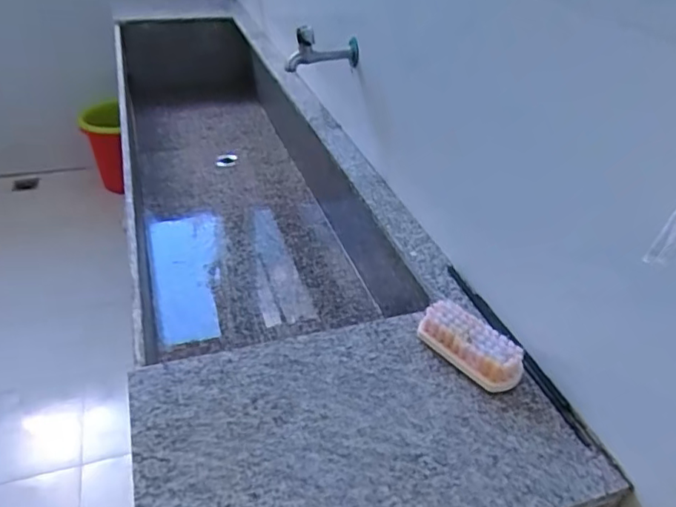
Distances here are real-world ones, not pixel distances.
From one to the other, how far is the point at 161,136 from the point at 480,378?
3.889ft

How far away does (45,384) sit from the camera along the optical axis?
1.583 m

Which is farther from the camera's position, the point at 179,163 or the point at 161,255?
the point at 179,163

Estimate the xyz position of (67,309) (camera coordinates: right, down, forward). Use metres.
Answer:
(-0.857, 0.177, 1.776)

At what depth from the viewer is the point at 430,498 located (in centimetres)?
46.5

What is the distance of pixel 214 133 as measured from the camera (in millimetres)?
1448

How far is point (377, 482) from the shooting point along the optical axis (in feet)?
1.551

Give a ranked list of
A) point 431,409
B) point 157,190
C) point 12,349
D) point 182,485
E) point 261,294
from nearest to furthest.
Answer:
point 182,485 < point 431,409 < point 261,294 < point 157,190 < point 12,349

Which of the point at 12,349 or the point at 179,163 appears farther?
the point at 12,349

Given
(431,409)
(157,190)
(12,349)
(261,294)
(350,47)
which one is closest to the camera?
(431,409)

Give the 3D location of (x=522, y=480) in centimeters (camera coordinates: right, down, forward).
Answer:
(15.7, 19.3, 48.1)

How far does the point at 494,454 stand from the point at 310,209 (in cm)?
79.3

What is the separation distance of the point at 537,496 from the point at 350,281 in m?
0.599

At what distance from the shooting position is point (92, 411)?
1.523 metres

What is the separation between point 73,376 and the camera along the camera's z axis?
1599 millimetres

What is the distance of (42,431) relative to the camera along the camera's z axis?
147.9cm

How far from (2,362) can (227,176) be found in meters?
0.958

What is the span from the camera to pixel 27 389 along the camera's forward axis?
1572 mm

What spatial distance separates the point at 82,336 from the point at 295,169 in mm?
888

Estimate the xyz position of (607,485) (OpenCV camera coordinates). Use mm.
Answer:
(229, 197, 482)

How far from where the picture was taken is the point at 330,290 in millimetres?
1001

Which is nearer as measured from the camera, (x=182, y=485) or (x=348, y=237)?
(x=182, y=485)

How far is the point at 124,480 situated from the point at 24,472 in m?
0.253
